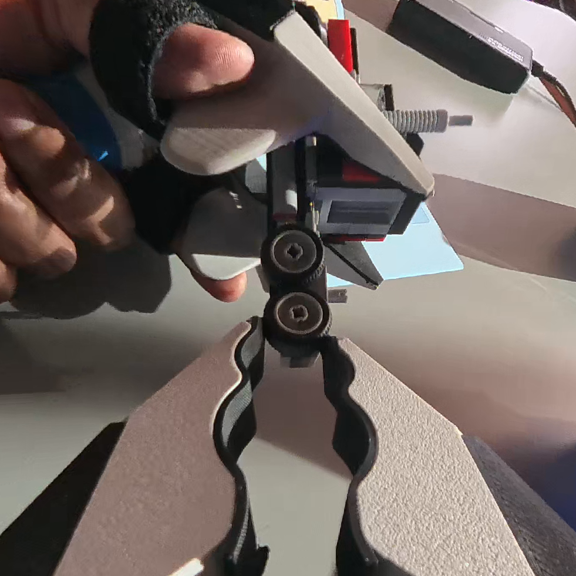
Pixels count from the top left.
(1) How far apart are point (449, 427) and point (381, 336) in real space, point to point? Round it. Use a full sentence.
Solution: The straight-line distance between point (449, 427) and point (381, 336) is 14 cm.
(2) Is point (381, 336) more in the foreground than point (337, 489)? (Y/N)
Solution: N.
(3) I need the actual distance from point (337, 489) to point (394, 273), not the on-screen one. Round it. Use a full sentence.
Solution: Point (394, 273) lies at a distance from point (337, 489) of about 13 cm.
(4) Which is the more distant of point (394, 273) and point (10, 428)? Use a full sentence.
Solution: Comparing how far point (394, 273) and point (10, 428) are from the camera, the farther is point (394, 273).
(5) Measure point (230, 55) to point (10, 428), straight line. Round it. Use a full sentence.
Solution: A straight line from point (230, 55) to point (10, 428) would be 13 cm long.
